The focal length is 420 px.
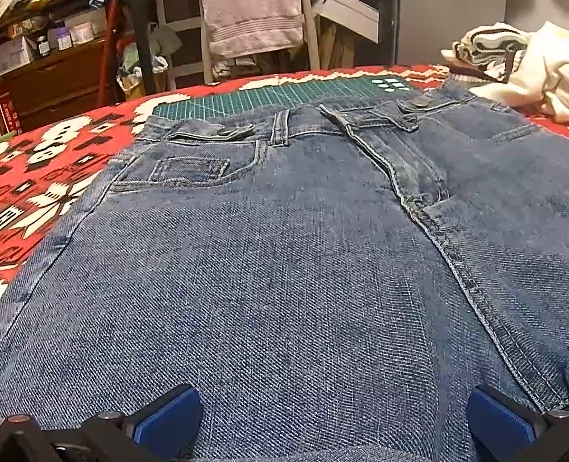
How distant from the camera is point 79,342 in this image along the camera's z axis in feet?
0.578

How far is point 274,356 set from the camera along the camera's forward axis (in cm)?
16.2

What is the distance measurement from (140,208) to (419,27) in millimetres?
1576

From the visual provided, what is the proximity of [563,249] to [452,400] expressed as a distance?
0.123 m

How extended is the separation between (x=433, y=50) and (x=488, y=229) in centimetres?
159.0

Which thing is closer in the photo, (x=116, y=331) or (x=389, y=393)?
(x=389, y=393)

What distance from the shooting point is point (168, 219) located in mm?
237

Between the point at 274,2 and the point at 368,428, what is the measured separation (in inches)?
45.37

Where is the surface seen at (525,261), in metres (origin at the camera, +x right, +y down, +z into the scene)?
(0.122, 0.012, 0.188)

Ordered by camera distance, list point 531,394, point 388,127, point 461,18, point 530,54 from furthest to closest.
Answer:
1. point 461,18
2. point 530,54
3. point 388,127
4. point 531,394

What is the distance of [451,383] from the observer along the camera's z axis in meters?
0.138

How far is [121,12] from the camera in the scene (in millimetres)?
1387

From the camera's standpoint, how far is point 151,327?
180 mm

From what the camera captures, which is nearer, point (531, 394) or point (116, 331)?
point (531, 394)

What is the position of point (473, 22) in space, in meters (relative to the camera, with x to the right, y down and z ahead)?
(0.746, -0.909, 1.462)

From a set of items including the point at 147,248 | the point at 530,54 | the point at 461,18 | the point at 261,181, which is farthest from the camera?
the point at 461,18

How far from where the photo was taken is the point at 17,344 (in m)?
0.179

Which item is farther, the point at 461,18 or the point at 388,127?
the point at 461,18

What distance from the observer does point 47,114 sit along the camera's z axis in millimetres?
1524

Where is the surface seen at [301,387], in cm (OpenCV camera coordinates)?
(0.6, 5.9, 14.9)

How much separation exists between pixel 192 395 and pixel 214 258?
0.087 m

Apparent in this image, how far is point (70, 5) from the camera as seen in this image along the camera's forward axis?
1.347 m

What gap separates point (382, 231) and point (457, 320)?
2.64 inches
